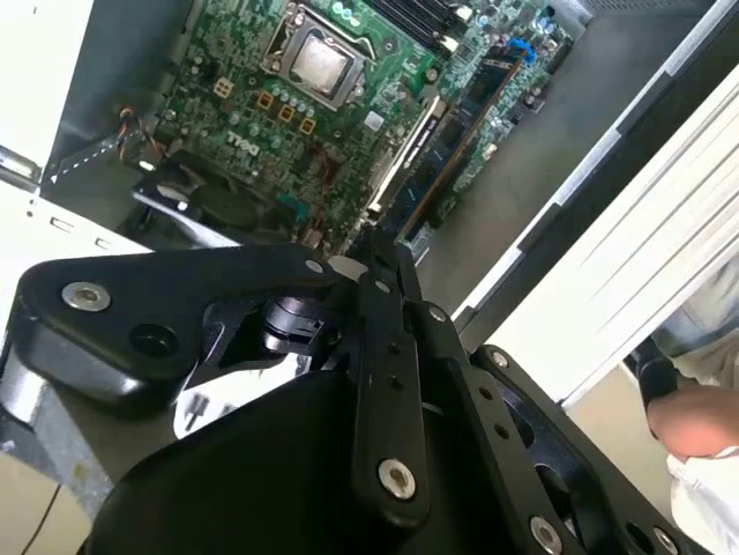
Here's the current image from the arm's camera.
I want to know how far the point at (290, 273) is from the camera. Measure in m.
About 0.102 meters.
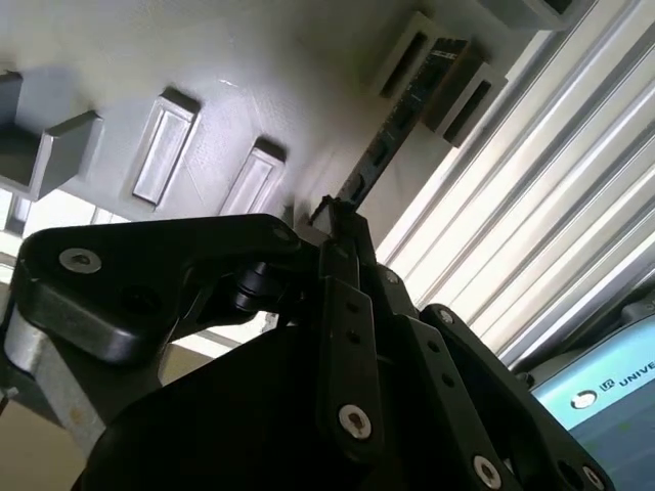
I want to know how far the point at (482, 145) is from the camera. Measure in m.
About 0.220 meters.
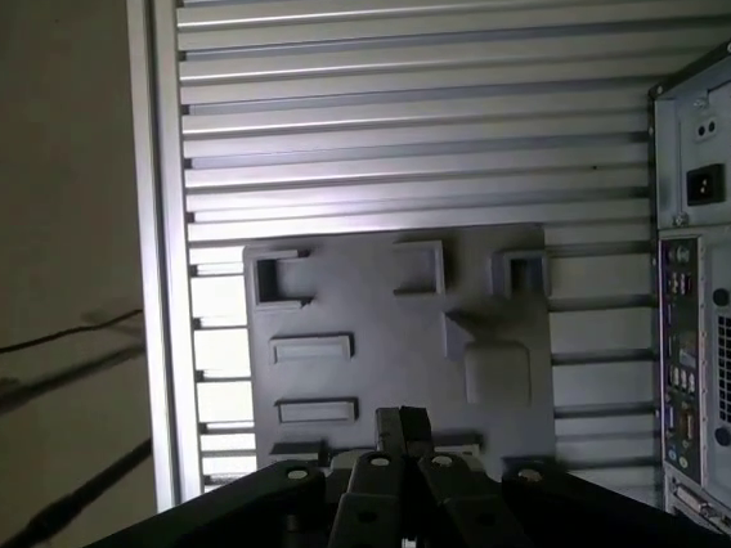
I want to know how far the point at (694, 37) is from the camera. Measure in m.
About 0.359 meters.
